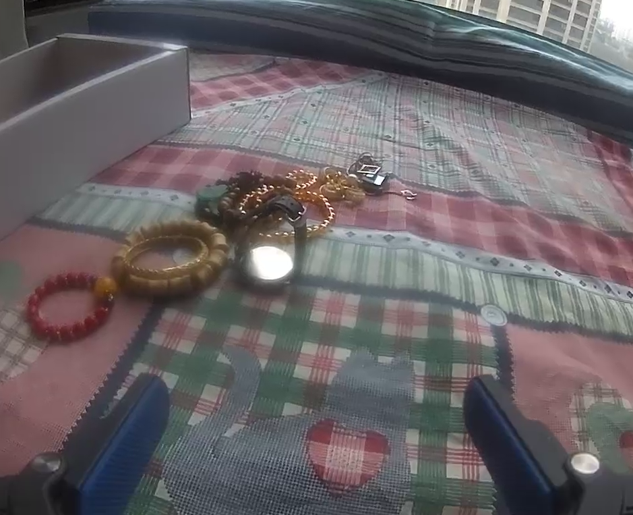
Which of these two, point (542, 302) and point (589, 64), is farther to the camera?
point (589, 64)

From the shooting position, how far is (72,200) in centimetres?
36.1

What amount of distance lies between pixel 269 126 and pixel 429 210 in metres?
0.232

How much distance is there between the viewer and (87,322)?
26.3 centimetres

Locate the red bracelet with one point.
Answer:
(71, 305)

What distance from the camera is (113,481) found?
7.4 centimetres

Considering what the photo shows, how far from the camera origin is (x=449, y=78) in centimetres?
66.9

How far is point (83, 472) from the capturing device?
67 mm

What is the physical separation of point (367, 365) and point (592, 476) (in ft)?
0.682

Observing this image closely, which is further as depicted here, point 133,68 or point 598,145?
point 598,145

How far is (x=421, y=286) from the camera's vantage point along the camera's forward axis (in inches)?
12.57

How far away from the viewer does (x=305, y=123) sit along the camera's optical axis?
52.4 centimetres

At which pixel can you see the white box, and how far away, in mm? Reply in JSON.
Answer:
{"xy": [5, 172], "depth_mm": 267}

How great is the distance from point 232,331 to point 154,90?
0.936ft

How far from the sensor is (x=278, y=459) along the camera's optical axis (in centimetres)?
21.3

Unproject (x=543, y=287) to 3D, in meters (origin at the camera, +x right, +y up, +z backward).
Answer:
(0.206, -0.027, -0.336)

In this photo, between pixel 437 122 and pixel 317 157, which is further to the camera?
pixel 437 122

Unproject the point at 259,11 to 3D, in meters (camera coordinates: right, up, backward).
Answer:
(-0.104, 0.454, -0.665)

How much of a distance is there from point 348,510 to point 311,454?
0.131 ft
